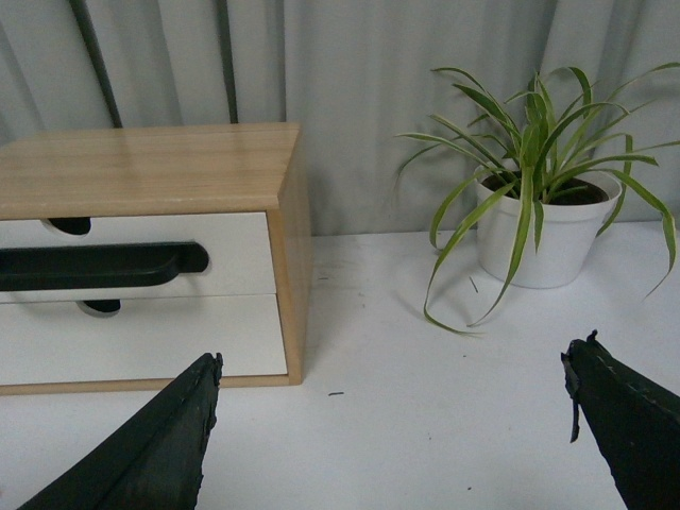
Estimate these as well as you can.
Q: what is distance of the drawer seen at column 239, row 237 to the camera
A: It's roughly 0.341 meters from the lens.
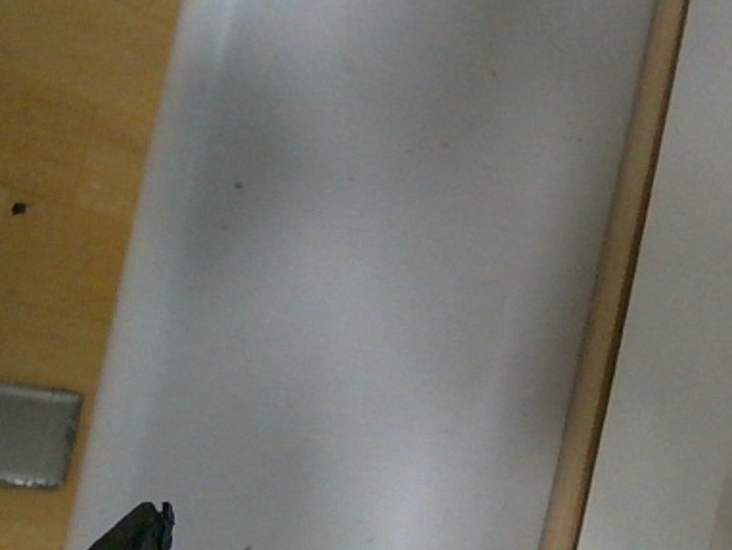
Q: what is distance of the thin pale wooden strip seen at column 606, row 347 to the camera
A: It's roughly 0.268 meters from the lens.
